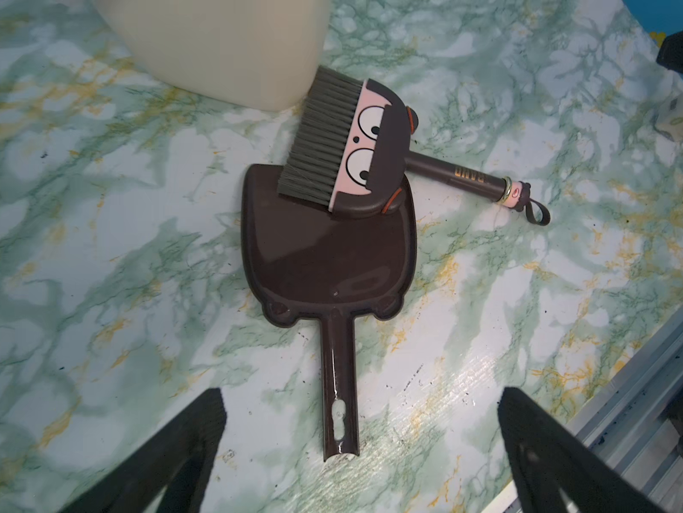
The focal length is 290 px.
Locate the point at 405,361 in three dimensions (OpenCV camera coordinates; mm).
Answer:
(63, 91, 275)

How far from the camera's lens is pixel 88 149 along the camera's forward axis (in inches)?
10.79

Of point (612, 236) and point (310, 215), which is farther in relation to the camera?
point (612, 236)

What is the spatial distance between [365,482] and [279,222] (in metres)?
0.22

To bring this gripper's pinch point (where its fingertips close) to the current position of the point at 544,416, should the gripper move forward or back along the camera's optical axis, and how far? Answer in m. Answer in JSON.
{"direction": "back", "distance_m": 0.021}

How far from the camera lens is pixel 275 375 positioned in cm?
26.1

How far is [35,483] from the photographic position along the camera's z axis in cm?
23.1

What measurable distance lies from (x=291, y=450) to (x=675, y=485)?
38.0 cm

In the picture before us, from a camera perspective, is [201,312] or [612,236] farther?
[612,236]

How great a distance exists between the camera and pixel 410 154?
0.29 m

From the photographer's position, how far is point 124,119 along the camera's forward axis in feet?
0.93

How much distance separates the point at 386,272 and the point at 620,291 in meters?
0.28

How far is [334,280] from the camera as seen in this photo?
0.27 m

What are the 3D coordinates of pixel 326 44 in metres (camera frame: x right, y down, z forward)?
(-0.017, -0.235, 0.327)

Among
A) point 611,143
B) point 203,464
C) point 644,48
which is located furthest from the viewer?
point 644,48

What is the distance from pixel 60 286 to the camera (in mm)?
253

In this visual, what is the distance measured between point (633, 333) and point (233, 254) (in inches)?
17.10

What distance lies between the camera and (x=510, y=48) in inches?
14.04

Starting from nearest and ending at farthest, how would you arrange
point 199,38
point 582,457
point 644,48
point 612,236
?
point 582,457 < point 199,38 < point 612,236 < point 644,48

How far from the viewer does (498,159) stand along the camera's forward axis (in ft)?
1.06

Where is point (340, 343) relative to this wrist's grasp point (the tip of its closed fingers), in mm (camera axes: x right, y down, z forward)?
(-6, 25, 158)

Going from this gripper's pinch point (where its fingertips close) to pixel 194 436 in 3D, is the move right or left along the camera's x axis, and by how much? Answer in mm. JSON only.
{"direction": "left", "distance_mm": 47}

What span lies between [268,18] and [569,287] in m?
0.38

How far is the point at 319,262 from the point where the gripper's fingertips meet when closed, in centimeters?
18.3

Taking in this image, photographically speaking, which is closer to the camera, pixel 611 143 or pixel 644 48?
pixel 611 143

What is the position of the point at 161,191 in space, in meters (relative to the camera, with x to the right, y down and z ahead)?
(-0.166, -0.058, 0.276)

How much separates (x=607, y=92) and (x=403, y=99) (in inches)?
12.01
